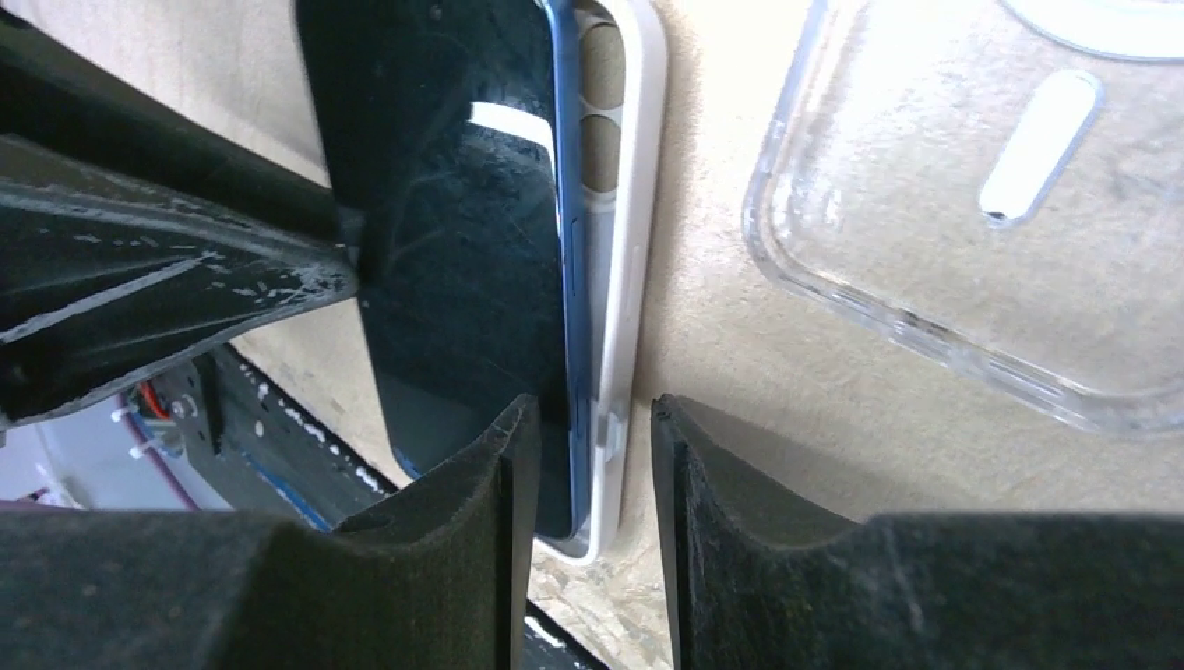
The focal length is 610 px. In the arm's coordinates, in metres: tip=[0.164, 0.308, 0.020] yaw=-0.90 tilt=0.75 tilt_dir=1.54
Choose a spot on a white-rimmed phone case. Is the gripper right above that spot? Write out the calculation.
White-rimmed phone case: at (634, 210)
Where the gripper would land: (596, 406)
Offset right in the image ~ 0.009 m
Offset up in the image ~ 0.050 m
Image right, in the arm's axes = (cos(yaw), sin(yaw)) = (cos(-0.90), sin(-0.90)) = (0.622, -0.783)
Image up, in the arm's axes = (-sin(yaw), cos(yaw)) = (0.783, 0.622)
Move = offset right * image right + offset up * image up = 0.009 * (0.622, -0.783) + 0.050 * (0.783, 0.622) = (0.045, 0.024) m
Target = tip + move = (0.164, 0.308) + (0.045, 0.024) = (0.209, 0.332) m
Distance to move = sqrt(0.045**2 + 0.024**2) = 0.051 m
Lined up (within 0.02 m)? 0.051 >= 0.02, so no
